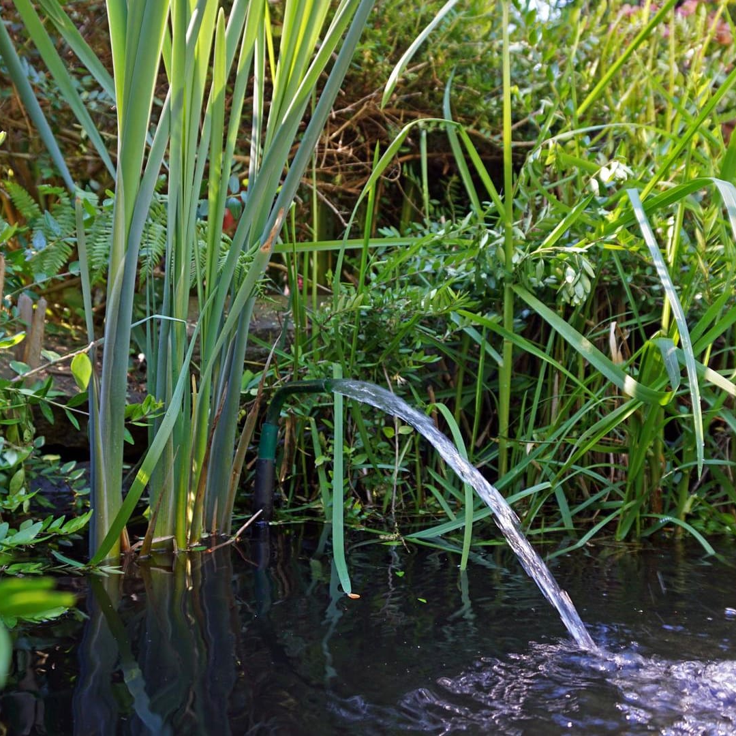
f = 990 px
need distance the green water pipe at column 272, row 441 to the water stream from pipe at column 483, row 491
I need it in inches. 15.8 inches
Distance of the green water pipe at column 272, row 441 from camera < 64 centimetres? no
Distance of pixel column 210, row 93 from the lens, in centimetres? 110.8 centimetres
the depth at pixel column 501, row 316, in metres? 1.499 metres
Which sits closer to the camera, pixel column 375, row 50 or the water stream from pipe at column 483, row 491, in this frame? the water stream from pipe at column 483, row 491
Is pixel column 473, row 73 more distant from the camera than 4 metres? no
